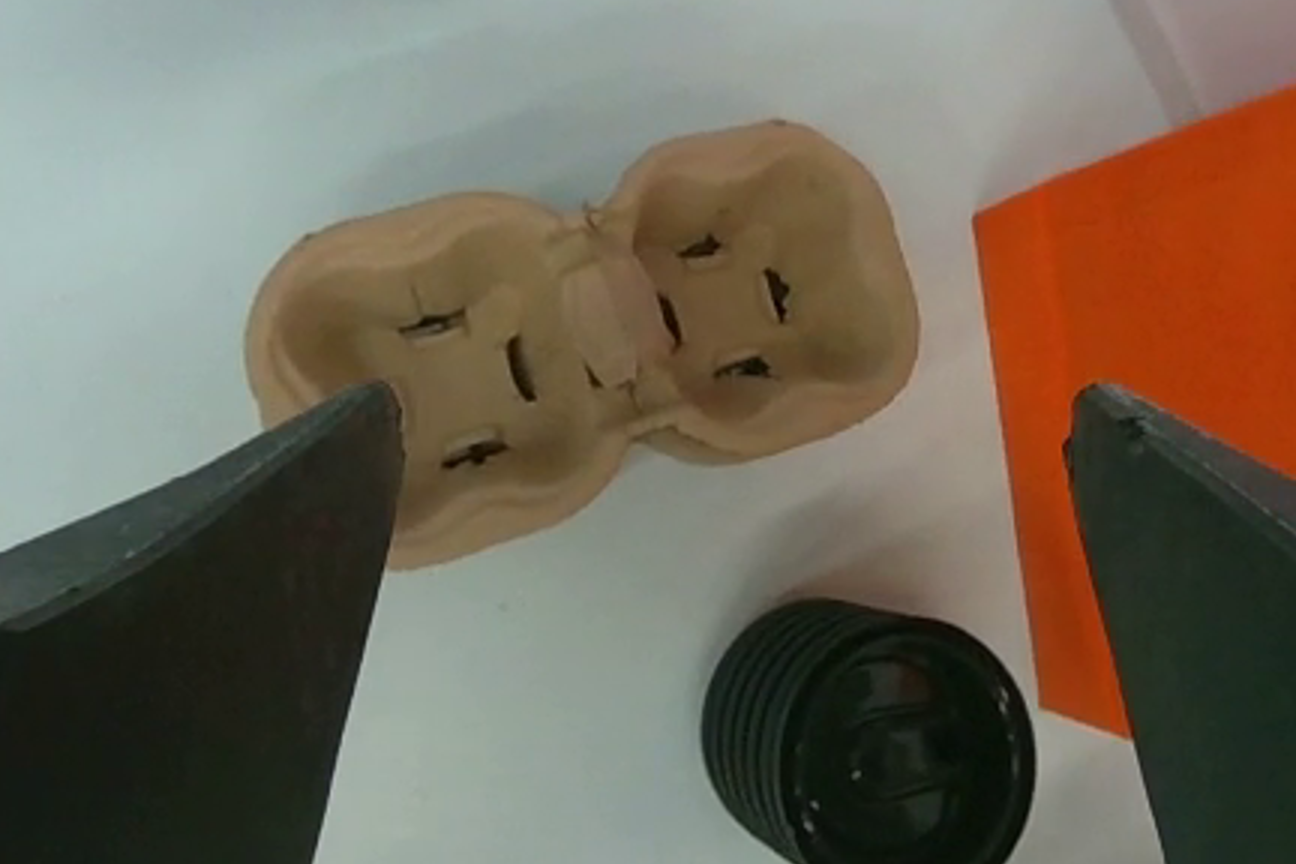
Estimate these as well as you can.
> The small black cup at (862, 730): how wide? Roughly is fine.
11cm
> what depth is the small black cup at (862, 730) at
Roughly is fine.
39cm
